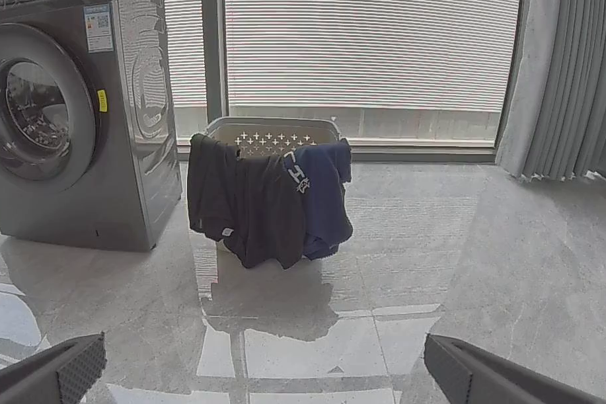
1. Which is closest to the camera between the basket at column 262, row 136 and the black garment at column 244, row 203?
black garment
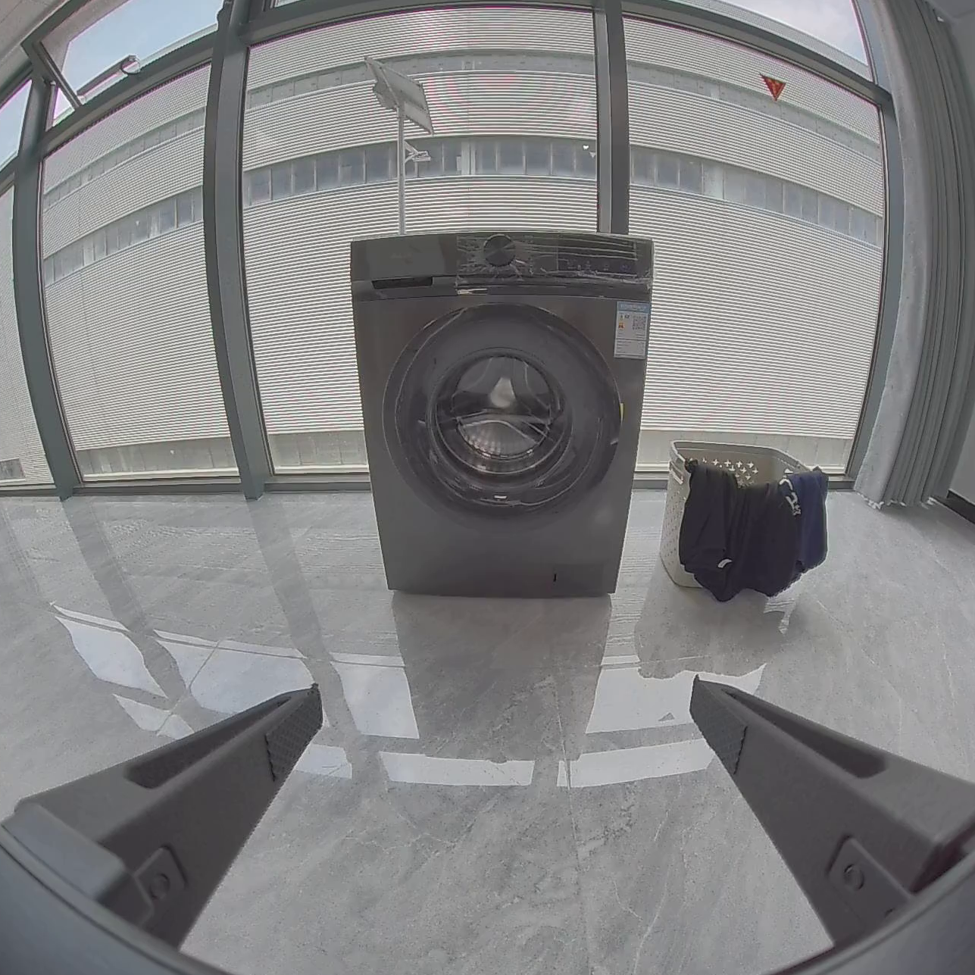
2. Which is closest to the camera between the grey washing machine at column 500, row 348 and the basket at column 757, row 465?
grey washing machine
